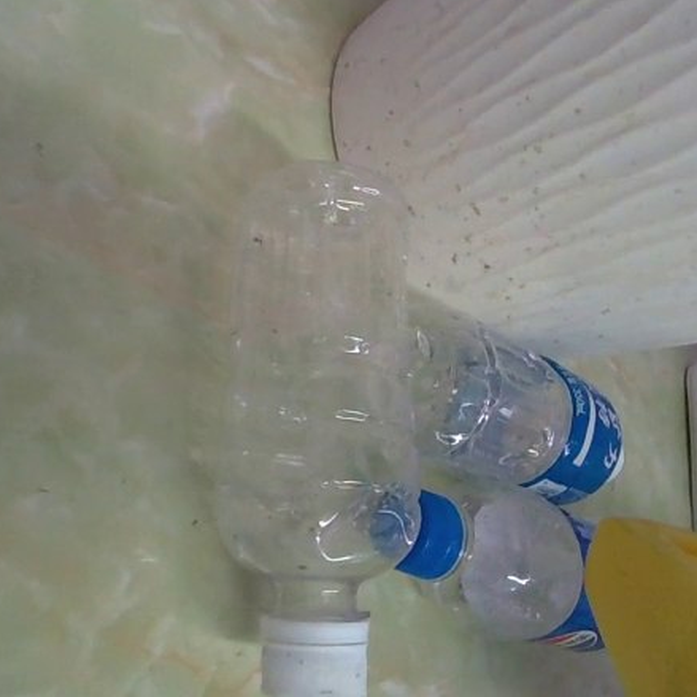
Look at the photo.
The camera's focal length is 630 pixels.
Input: If the blue-labelled bottle at <502, 412> tows the white cap at <311, 658> behind it, which way is the pair heading in the image, right or left?
Output: right
Input: Sweeping your gaze from the left side of the picture, which of the white cap at <311, 658> or the blue-labelled bottle at <502, 412> would you notice later?
Output: the blue-labelled bottle
Input: Zoomed in at the bottom of this image and scrolling up, which of the white cap at <311, 658> or the blue-labelled bottle at <502, 412> comes into view first?
Output: the white cap
